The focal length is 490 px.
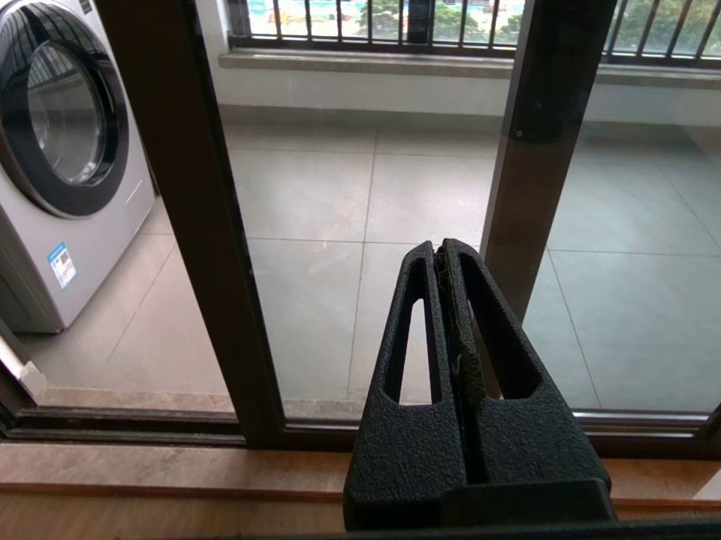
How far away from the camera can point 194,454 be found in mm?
996

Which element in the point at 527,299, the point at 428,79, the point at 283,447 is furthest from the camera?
the point at 283,447

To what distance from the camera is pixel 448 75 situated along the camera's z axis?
19.43 inches

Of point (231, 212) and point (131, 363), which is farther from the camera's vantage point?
point (131, 363)

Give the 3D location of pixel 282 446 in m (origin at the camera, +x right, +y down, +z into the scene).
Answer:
(-0.160, 0.361, 1.003)

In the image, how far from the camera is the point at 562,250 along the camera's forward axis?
623mm

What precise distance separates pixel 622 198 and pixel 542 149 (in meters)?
0.12

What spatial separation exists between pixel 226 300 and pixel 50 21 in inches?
33.21

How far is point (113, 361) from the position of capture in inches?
52.09

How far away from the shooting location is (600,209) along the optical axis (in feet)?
1.86

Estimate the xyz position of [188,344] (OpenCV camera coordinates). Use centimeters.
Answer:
(-45.5, 19.7, 131.7)

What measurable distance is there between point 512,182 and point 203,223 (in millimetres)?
385

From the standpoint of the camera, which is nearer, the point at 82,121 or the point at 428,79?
the point at 428,79

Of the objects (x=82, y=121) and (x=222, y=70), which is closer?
(x=222, y=70)

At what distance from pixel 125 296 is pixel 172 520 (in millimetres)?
744

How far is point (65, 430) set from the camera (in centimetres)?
105.0

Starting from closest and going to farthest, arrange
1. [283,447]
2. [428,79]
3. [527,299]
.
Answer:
1. [428,79]
2. [527,299]
3. [283,447]

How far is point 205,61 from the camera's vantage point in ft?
1.65

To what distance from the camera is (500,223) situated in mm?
606

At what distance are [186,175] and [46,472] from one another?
0.76 m

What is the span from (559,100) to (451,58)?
4.75 inches

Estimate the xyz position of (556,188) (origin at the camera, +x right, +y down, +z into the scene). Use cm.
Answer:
(23.0, -9.7, 55.6)

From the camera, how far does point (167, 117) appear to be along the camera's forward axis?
0.53 metres
